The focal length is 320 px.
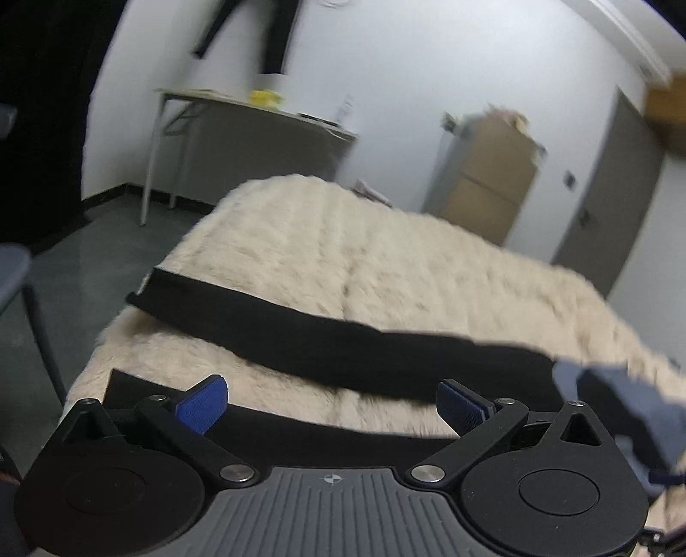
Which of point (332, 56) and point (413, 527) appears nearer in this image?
point (413, 527)

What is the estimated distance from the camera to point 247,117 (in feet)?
4.86

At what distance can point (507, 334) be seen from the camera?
0.49m

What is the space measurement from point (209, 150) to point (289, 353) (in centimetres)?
169.9

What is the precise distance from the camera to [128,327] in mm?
271

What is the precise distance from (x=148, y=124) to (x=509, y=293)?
2044 millimetres

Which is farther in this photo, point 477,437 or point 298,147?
point 298,147

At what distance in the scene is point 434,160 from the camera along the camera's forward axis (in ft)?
5.21

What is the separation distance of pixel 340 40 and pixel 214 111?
788mm

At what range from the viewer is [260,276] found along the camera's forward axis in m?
0.38

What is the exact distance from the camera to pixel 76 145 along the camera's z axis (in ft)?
3.25

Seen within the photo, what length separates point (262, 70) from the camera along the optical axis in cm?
130.5

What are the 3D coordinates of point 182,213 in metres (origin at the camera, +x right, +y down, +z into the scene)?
(-0.869, -0.547, 1.696)

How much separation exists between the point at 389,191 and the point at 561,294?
1.13 metres

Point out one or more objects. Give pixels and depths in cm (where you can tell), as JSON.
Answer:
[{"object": "grey table", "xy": [257, 129], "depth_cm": 151.8}, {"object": "door", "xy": [613, 193]}, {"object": "cardboard-coloured cabinet", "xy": [489, 172], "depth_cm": 124.8}]

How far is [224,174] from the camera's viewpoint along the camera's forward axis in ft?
5.39

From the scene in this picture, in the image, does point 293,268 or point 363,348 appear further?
point 293,268

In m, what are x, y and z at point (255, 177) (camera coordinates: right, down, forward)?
(-0.420, -0.714, 1.651)
